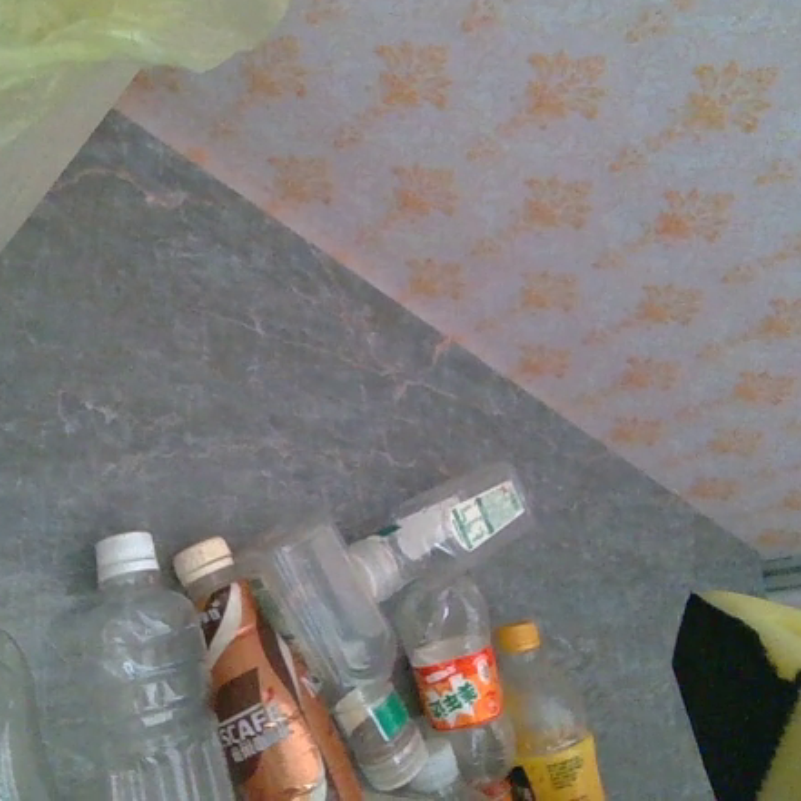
### To drag a cursor across this photo from the orange-label bottle at (460, 692) to the brown-label bottle at (282, 751), which way would you move the mouse, right or left?
left

### A gripper sweeps horizontally across the image from the right edge to the left edge. Which does it pass first, the brown-label bottle at (282, 751) or the orange-label bottle at (460, 692)?
the orange-label bottle

